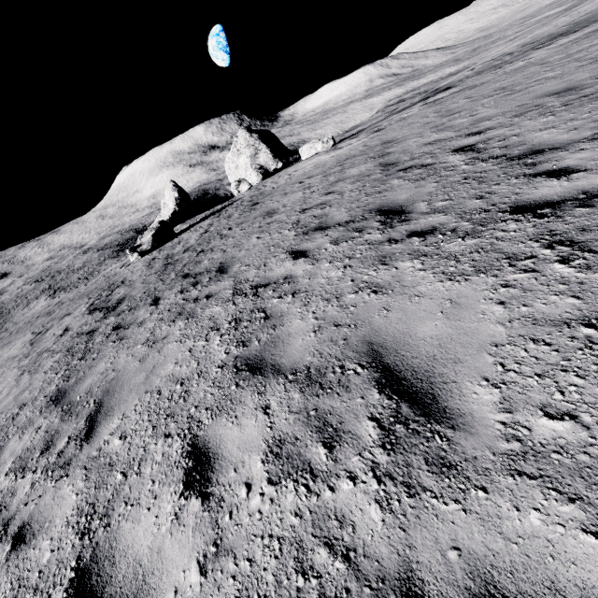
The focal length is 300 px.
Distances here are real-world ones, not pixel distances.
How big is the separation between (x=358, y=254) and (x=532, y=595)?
13.2 ft

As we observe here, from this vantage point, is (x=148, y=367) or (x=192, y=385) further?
(x=148, y=367)

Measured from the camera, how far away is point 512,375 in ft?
7.07

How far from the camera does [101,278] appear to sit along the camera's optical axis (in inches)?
695

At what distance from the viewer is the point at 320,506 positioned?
1.99 meters

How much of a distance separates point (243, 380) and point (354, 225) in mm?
3884

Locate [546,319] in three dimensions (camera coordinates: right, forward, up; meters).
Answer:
(1.99, 2.41, -0.16)

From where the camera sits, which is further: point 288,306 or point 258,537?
point 288,306

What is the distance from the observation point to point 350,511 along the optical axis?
1.90 meters

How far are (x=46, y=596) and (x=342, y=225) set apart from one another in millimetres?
6166

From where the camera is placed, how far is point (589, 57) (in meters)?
8.73

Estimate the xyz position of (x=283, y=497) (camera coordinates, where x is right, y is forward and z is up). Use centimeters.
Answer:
(-11, 214, -142)

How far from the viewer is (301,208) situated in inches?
357

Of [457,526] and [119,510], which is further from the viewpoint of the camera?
[119,510]

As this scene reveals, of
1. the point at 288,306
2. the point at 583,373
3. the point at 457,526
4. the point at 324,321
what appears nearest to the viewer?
the point at 457,526

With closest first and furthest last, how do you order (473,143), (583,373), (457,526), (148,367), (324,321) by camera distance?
(457,526)
(583,373)
(324,321)
(148,367)
(473,143)

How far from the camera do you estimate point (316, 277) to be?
4.74 metres

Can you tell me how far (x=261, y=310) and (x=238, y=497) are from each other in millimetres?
2683

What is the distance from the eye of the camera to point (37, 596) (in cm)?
235

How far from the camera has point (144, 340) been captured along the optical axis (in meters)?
5.70

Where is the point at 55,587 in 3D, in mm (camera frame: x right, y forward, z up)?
(-1911, 2348, -2263)

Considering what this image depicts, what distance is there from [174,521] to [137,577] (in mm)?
363

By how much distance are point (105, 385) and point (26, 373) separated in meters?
4.34
